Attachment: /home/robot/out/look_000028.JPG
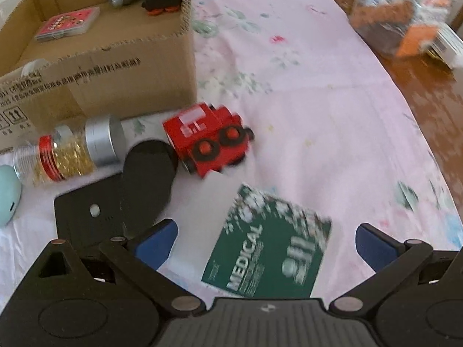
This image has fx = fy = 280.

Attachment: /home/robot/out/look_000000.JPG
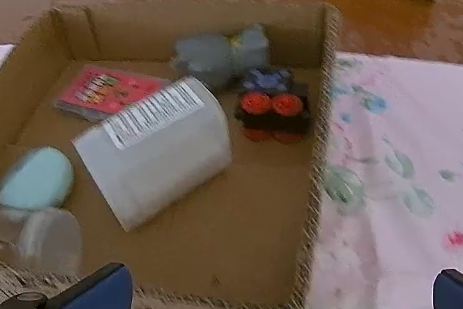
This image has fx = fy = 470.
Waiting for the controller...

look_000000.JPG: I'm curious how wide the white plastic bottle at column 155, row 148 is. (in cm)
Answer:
8
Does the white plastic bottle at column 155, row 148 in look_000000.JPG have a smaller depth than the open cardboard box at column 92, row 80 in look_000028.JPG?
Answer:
No.
